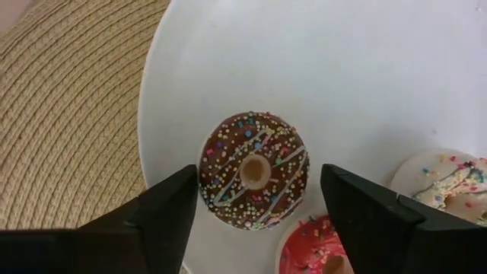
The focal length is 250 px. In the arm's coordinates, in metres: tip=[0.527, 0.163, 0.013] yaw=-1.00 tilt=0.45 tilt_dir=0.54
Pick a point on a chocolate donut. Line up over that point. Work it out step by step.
Chocolate donut: pixel (255, 169)
Where the gripper would land: (266, 179)
Gap right in the image ≈ -0.005 m
Gap up in the image ≈ 0.005 m
Image right, in the arm's axes = (cos(yaw), sin(yaw)) = (cos(-1.00), sin(-1.00)) = (0.540, -0.841)
Image up, in the arm's axes = (-sin(yaw), cos(yaw)) = (0.841, 0.540)
Move = gap right * image right + gap up * image up = -0.005 * (0.540, -0.841) + 0.005 * (0.841, 0.540) = (0.002, 0.007) m
Target = tip + move = (0.527, 0.163) + (0.002, 0.007) = (0.529, 0.170) m
Length of the move = sqrt(0.002^2 + 0.007^2) = 0.007 m
Lined up before moving (within 0.02 m)? 0.007 < 0.02, so yes
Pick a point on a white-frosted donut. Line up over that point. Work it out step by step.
White-frosted donut: pixel (449, 183)
Where the gripper would land: (266, 179)
Gap right in the image ≈ 0.077 m
Gap up in the image ≈ -0.002 m
Image right, in the arm's axes = (cos(yaw), sin(yaw)) = (cos(-1.00), sin(-1.00)) = (0.540, -0.841)
Image up, in the arm's axes = (-sin(yaw), cos(yaw)) = (0.841, 0.540)
Move = gap right * image right + gap up * image up = 0.077 * (0.540, -0.841) + (-0.002) * (0.841, 0.540) = (0.040, -0.066) m
Target = tip + move = (0.527, 0.163) + (0.040, -0.066) = (0.567, 0.097) m
Length of the move = sqrt(0.040^2 + (-0.066)^2) = 0.077 m
Lined up before moving (within 0.02 m)? 0.077 >= 0.02, so no
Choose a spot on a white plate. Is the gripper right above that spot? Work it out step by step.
White plate: pixel (319, 62)
Where the gripper would land: (266, 179)
Gap right in the image ≈ 0.029 m
Gap up in the image ≈ 0.058 m
Image right, in the arm's axes = (cos(yaw), sin(yaw)) = (cos(-1.00), sin(-1.00)) = (0.540, -0.841)
Image up, in the arm's axes = (-sin(yaw), cos(yaw)) = (0.841, 0.540)
Move = gap right * image right + gap up * image up = 0.029 * (0.540, -0.841) + 0.058 * (0.841, 0.540) = (0.064, 0.007) m
Target = tip + move = (0.527, 0.163) + (0.064, 0.007) = (0.591, 0.170) m
Length of the move = sqrt(0.064^2 + 0.007^2) = 0.064 m
Lined up (within 0.02 m)? 0.064 >= 0.02, so no
